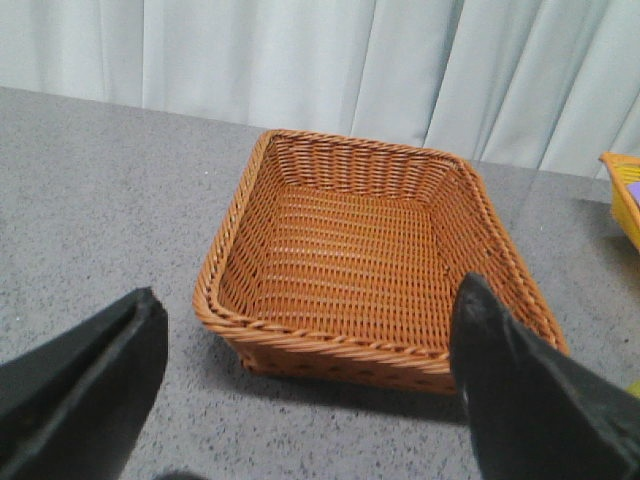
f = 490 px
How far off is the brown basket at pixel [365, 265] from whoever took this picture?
17.9in from the camera.
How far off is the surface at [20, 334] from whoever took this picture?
13.5in from the camera.
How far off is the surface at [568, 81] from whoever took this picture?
28.5in from the camera.
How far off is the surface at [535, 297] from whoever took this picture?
14.4in from the camera.
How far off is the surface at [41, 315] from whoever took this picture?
14.2in from the camera.
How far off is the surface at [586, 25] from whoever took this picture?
26.8in from the camera.
